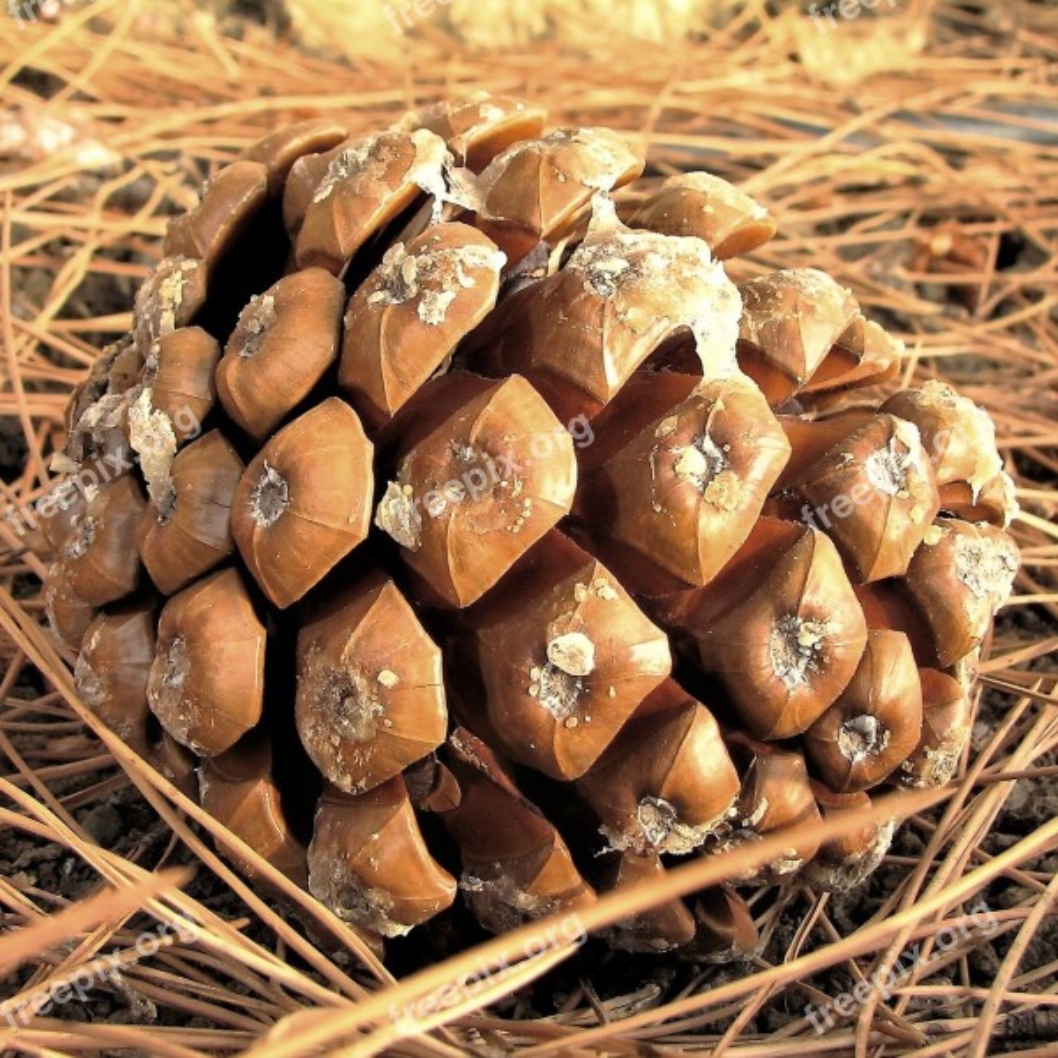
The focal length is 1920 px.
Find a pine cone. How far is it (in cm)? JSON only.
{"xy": [519, 528], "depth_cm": 20.1}
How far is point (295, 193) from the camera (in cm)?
23.5
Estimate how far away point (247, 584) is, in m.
0.22
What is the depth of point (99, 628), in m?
0.23
